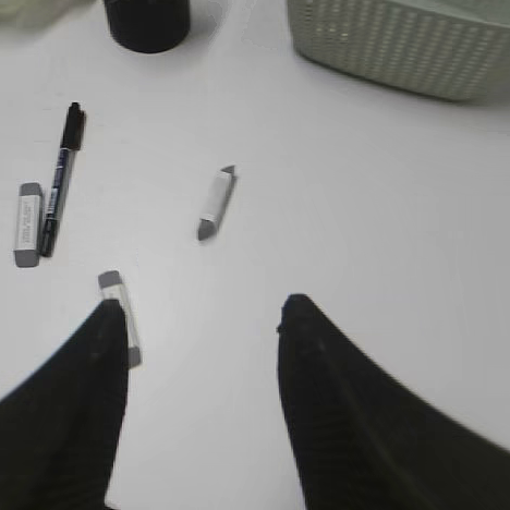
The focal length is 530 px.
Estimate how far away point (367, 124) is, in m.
0.430
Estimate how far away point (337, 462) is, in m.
0.079
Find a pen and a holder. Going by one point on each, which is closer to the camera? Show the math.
Pen: pixel (61, 178), depth ≈ 39.2 cm
Holder: pixel (144, 13), depth ≈ 43.5 cm
Comparison: 39.2 < 43.5
Closer: pen
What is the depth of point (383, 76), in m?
0.440
